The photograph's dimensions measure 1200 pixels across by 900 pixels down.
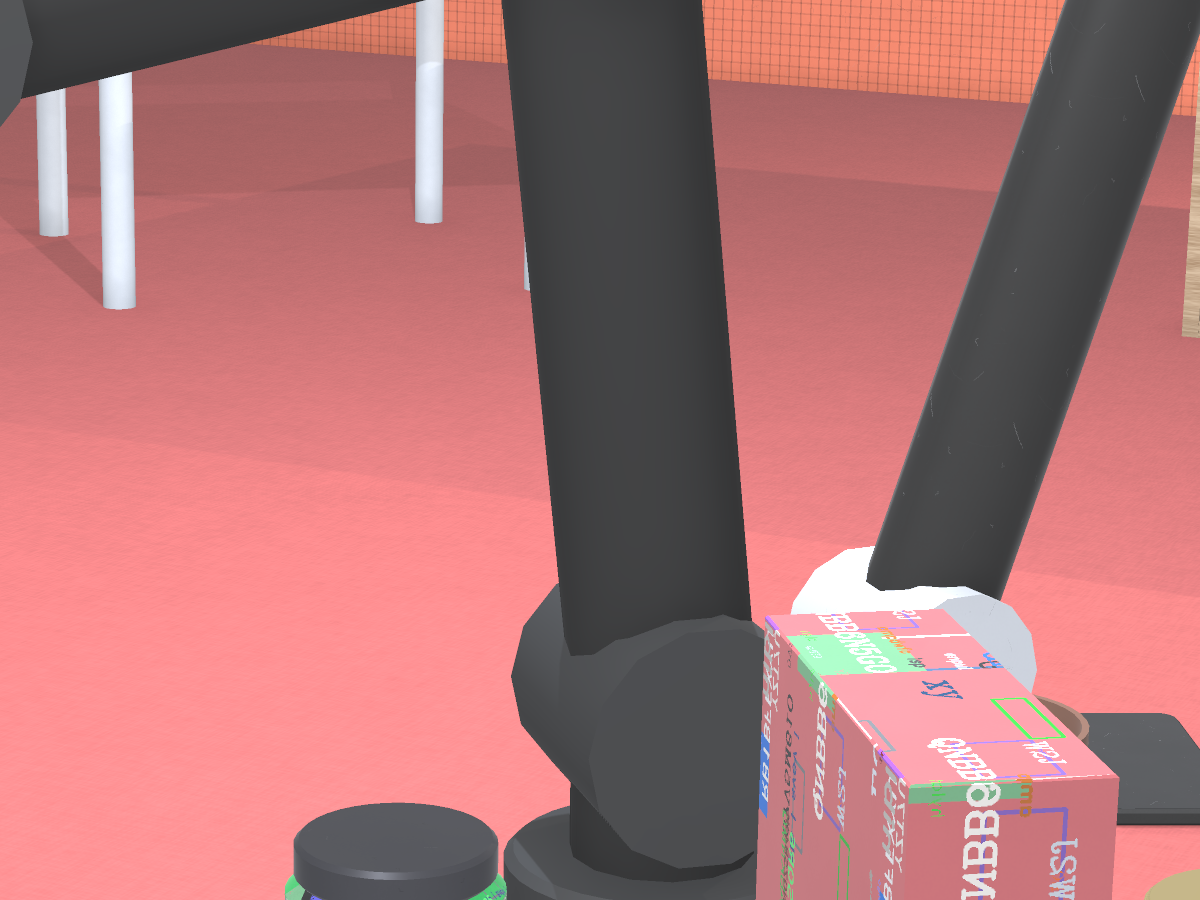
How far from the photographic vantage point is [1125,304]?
2.711m

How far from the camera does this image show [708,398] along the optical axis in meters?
1.213

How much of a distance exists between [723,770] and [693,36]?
296mm

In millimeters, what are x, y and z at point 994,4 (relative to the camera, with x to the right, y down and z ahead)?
(538, -608, 4125)

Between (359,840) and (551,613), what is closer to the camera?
(359,840)

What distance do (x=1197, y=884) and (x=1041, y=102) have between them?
28.2 cm

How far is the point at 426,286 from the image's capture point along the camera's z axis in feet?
8.956

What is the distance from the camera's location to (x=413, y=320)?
2.576 meters

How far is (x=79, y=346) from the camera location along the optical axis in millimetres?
2445

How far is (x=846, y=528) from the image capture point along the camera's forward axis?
6.368 ft

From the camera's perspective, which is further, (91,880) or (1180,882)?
(91,880)

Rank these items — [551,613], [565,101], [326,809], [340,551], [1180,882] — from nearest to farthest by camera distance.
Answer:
[1180,882] < [565,101] < [551,613] < [326,809] < [340,551]

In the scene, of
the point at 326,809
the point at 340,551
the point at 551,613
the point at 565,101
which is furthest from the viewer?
the point at 340,551

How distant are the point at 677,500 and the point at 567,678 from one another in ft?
0.304

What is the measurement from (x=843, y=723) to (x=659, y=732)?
0.340 m

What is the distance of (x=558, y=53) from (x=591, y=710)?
263 millimetres

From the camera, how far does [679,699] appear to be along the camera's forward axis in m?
1.216

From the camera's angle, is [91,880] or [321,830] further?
[91,880]

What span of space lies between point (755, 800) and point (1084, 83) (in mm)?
343

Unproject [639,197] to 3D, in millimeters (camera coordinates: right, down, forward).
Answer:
(15, -98, 1178)

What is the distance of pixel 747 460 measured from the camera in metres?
2.114

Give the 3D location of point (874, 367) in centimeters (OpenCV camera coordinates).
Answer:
(22.0, -6.6, 242.6)

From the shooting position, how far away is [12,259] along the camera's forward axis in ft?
9.259
